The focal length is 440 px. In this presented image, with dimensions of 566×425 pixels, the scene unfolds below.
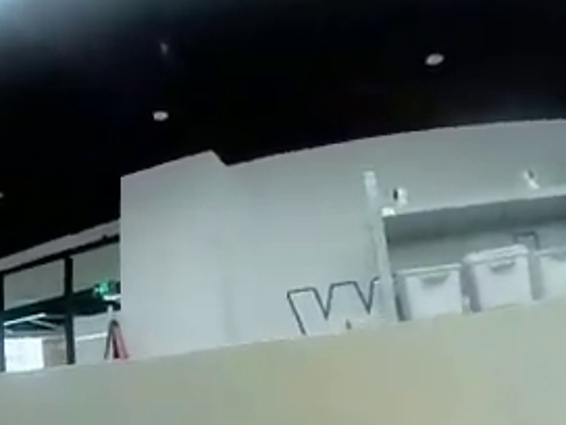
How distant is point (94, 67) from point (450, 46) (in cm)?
197.2

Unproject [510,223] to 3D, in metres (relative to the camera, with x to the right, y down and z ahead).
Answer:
(1.286, 0.025, 2.277)

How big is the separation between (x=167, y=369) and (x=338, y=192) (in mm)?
2786

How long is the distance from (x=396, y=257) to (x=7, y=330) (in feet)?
13.277

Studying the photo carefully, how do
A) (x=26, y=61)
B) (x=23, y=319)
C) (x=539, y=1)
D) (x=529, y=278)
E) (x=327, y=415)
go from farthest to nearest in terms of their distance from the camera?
(x=23, y=319), (x=26, y=61), (x=539, y=1), (x=529, y=278), (x=327, y=415)

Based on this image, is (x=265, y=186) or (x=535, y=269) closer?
(x=535, y=269)

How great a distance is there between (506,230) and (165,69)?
217.7 centimetres

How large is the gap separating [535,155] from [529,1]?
1144 mm

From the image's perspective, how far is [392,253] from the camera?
8.265 feet

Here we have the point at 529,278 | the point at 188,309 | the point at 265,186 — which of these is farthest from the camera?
the point at 265,186

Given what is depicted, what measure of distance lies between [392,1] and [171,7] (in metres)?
1.074

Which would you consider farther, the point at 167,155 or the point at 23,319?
the point at 23,319

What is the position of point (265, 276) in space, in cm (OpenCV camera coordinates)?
(-11.3, 40.2, 279.2)

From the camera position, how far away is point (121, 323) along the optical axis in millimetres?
2716

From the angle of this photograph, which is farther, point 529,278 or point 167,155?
point 167,155

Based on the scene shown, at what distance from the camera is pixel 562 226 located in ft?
7.722

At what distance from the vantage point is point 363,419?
0.371 ft

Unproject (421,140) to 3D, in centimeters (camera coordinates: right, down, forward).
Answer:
(91.7, -51.1, 287.2)

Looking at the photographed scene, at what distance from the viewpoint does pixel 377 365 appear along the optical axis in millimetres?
117

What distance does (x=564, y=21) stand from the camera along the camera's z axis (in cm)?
199.4

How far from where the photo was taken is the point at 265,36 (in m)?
2.217

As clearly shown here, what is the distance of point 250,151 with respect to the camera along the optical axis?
309.0 centimetres

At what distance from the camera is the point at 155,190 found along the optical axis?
9.958ft
